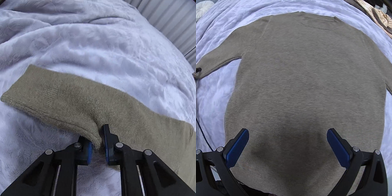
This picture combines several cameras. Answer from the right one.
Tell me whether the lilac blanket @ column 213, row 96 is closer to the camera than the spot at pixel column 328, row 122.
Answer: No
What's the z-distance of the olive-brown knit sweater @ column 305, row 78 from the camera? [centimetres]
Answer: Depth: 18.4 cm.
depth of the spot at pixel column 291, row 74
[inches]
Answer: Roughly 7.4 in.
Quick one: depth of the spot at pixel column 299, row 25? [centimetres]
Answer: Roughly 21.6 cm from the viewpoint.
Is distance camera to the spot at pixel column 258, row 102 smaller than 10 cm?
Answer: No
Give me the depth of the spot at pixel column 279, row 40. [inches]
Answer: Around 8.1 in.
